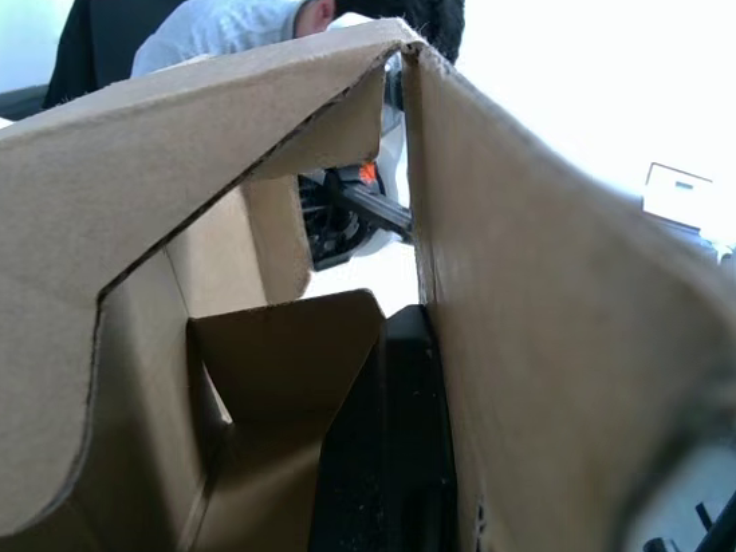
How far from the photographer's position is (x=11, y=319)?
6.2cm

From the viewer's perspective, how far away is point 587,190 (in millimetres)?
36

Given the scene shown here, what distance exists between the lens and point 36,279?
6.2 cm

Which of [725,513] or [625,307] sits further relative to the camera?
[725,513]

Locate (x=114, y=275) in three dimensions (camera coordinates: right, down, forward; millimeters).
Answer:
(-28, 0, 60)

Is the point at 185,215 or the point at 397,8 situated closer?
the point at 185,215

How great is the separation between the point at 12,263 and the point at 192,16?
891mm

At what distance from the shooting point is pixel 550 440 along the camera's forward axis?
0.150 feet

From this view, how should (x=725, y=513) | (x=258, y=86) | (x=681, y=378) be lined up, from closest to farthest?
1. (x=681, y=378)
2. (x=258, y=86)
3. (x=725, y=513)

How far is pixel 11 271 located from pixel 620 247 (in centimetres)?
6.5

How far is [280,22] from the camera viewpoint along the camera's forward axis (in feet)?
2.87

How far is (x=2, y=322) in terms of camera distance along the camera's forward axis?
0.205ft

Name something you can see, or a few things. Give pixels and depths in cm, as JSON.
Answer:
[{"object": "seated person", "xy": [292, 18], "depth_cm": 87.8}]

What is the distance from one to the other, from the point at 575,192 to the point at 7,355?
0.06 metres

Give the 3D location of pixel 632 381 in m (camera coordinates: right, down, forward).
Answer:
(0.017, 0.007, 0.034)

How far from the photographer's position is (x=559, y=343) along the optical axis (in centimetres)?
4.2

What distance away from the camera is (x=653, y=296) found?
0.03 metres
